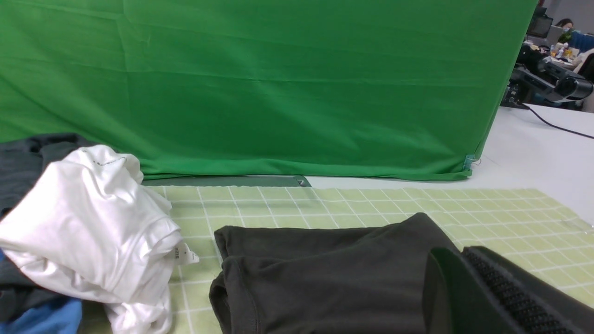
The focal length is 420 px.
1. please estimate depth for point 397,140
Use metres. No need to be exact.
approx. 0.79 metres
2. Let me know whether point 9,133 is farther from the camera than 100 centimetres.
no
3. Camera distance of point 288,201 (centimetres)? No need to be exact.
approx. 65 centimetres
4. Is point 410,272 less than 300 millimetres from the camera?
no
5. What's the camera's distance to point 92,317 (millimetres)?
approx. 387 millimetres
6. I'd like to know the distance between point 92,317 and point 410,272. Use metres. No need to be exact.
approx. 0.35 metres
